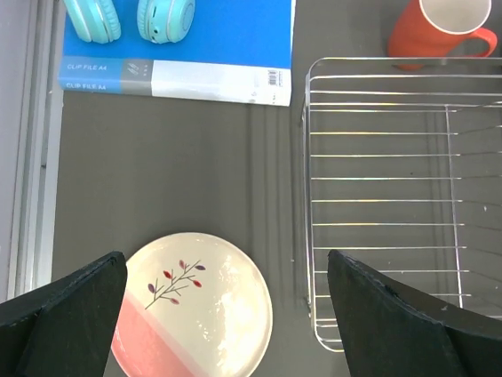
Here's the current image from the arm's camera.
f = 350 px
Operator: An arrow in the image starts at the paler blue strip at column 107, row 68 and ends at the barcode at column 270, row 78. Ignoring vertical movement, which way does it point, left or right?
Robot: right
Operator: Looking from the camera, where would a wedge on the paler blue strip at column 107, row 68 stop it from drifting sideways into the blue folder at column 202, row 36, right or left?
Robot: right
